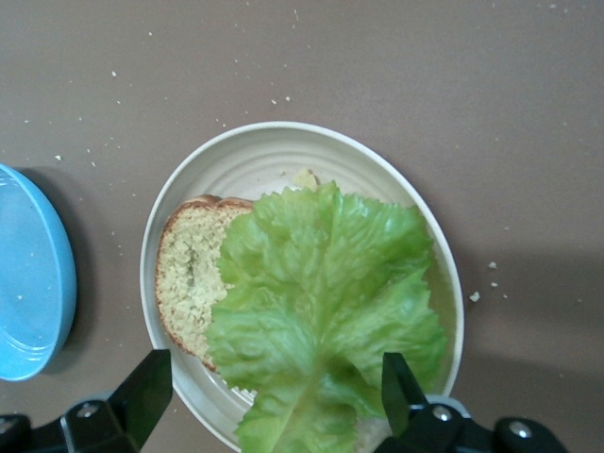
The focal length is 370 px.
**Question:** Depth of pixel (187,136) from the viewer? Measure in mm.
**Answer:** 252mm

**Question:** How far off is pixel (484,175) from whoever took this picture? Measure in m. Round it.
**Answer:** 0.18m

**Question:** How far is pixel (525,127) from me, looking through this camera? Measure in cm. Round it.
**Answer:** 17cm

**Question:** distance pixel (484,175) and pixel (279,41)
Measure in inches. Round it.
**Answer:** 5in

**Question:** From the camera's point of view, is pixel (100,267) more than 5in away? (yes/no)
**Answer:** yes

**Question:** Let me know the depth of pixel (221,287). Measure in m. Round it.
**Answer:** 0.22m

